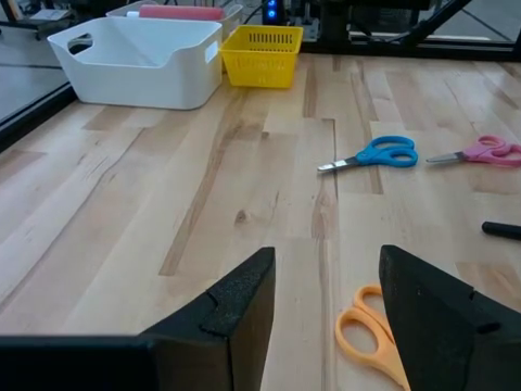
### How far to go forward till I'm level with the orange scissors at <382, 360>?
2.3 inches in the pointing direction.

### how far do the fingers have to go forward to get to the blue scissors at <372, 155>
Close to 10.8 inches.

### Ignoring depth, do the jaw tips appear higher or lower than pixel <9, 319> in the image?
In the image, the jaw tips appear higher than pixel <9, 319>.

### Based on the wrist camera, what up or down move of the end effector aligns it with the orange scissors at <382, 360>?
3.9 inches down in the tool frame.

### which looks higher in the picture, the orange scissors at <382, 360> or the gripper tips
The gripper tips are higher in the picture.

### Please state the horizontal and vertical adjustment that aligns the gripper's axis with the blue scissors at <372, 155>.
Move 2.8 inches to the right and 1.2 inches down.

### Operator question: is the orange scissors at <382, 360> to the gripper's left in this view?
nope

